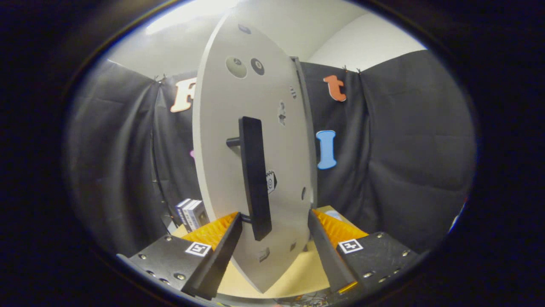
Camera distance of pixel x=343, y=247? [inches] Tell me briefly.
Depth: 2.6 inches.
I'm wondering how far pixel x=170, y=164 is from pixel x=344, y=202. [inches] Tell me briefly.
Estimated: 51.5 inches.
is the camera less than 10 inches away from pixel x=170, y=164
No.
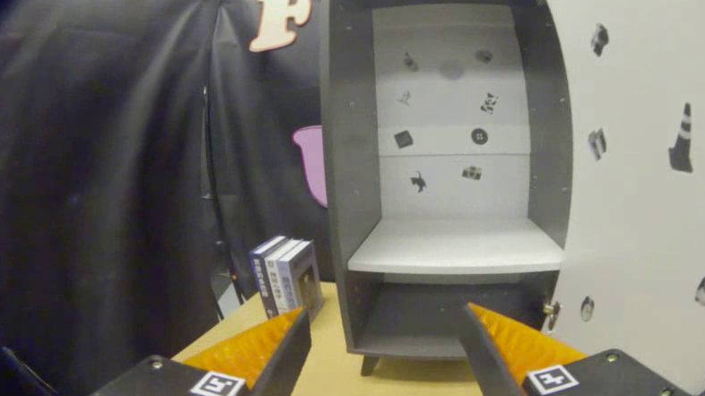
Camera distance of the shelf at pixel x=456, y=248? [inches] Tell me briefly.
Depth: 17.9 inches.
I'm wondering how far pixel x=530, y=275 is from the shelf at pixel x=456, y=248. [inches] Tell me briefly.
Estimated: 8.4 inches.
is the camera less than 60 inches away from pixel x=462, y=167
Yes.
